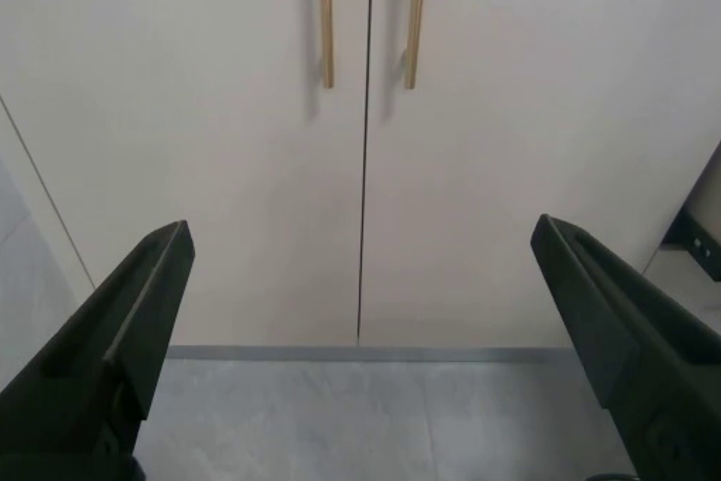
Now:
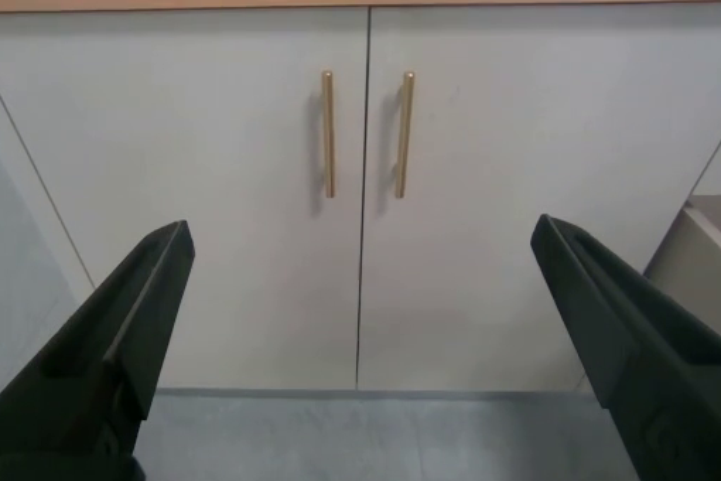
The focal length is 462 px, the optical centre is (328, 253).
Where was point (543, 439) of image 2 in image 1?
[564, 404]
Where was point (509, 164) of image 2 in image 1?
[538, 50]
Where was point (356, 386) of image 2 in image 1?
[358, 343]
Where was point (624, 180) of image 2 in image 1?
[672, 72]
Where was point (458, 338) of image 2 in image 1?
[473, 283]
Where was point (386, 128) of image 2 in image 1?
out of view
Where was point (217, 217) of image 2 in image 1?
[197, 123]
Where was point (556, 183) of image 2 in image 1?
[592, 76]
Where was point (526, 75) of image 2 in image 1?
out of view
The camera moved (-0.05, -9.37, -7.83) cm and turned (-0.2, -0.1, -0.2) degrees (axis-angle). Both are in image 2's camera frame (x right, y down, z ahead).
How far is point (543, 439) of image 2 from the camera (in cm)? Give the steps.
Same point in image 1: (564, 404)
Lens distortion: small
Corrected for the turn = (564, 404) rotated by (0.2, 0.1, 0.2) degrees = (564, 403)
Shift in y = 403 - 439 = -36 px
Pixels from centre = 403 - 253 = 150 px
Depth = (focal length · move down - pixels from centre · move ahead) / shift = (462 · (-9.37) - 150 · (-7.83)) / (-36) = (-4328.94 - (-1174.5)) / (-36) = -3154.44 / (-36) = 87.6 cm
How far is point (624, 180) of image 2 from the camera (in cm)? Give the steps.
Same point in image 1: (672, 72)
Lens distortion: too large to triangulate
Depth by eye ≈ 51.8 cm
